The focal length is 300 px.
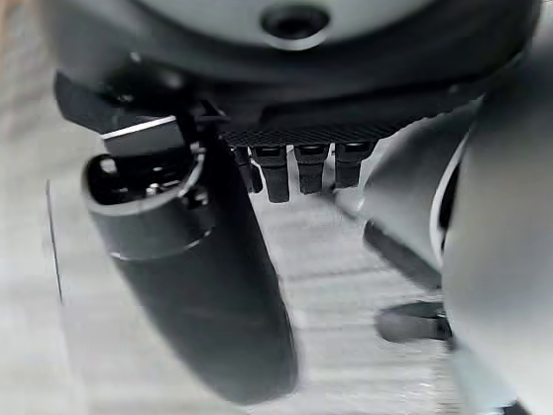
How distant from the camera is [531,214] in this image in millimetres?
64

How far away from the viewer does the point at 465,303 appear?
81 mm

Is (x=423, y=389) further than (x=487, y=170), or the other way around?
(x=423, y=389)

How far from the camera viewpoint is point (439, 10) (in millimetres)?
42

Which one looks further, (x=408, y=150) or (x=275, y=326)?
(x=408, y=150)

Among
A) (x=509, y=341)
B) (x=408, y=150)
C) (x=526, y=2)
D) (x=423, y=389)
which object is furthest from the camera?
(x=423, y=389)

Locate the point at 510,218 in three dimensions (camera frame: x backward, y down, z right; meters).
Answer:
(-0.069, 0.003, 0.055)

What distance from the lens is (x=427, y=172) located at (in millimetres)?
113

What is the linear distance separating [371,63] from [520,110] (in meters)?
0.05

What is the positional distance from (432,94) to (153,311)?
7.4 centimetres

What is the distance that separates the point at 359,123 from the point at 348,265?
52.1 centimetres

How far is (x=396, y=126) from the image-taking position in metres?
0.07

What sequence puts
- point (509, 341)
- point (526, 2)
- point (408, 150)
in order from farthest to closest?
1. point (408, 150)
2. point (509, 341)
3. point (526, 2)

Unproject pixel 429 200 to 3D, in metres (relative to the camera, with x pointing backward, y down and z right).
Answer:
(-0.111, -0.002, 0.057)

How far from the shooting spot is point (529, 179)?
0.07 metres

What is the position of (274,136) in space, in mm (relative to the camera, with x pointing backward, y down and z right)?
(-67, -16, 0)

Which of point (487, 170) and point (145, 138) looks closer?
point (145, 138)

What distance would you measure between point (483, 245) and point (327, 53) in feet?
0.21

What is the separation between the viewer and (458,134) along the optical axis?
0.10m

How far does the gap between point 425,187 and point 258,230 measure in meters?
0.07

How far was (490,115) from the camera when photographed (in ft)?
0.26

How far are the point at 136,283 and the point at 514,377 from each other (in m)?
0.09

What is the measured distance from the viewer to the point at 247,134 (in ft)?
0.21
